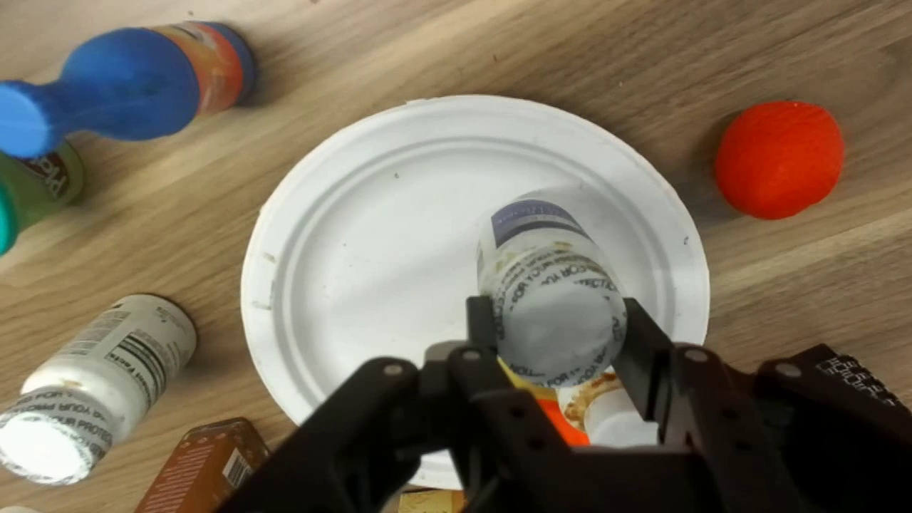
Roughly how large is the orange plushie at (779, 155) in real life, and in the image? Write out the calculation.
True span ~ 4.4 cm
Endpoints: (779, 101), (779, 219)
Apparent span = 219 - 101 = 118 px
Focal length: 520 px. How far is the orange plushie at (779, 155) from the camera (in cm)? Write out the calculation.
Distance from the camera = focal length * true span / apparent span = 520 * 4.4 / 118 = 19.4 cm
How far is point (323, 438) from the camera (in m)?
0.096
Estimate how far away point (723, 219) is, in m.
0.241
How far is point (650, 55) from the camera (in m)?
0.210
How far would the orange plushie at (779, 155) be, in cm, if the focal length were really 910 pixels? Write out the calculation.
Distance from the camera = focal length * true span / apparent span = 910 * 4.4 / 118 = 33.9 cm
